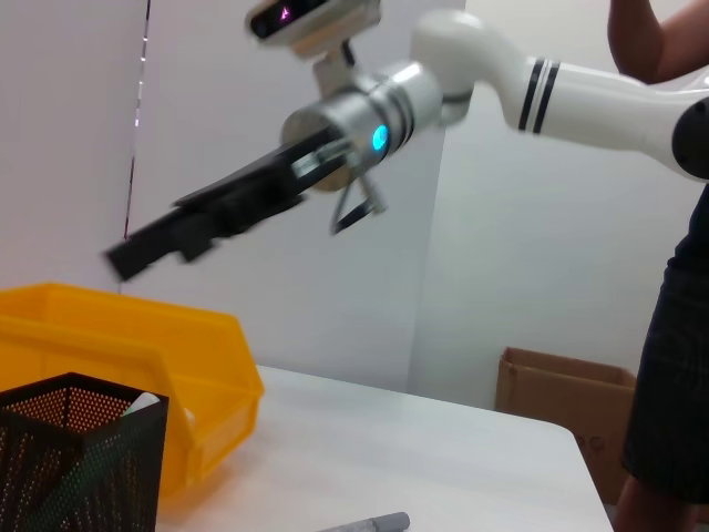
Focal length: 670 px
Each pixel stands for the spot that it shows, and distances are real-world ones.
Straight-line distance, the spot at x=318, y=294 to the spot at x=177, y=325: 318 mm.
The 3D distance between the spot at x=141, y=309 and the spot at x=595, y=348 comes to 2355 mm.
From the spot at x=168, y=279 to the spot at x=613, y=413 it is 1970 mm.
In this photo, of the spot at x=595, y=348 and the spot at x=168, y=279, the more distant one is the spot at x=595, y=348.
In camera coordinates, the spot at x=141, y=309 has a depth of 595 mm.
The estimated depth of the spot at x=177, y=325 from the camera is 587 mm.
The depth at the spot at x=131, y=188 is 902 mm.
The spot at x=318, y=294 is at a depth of 884 mm.
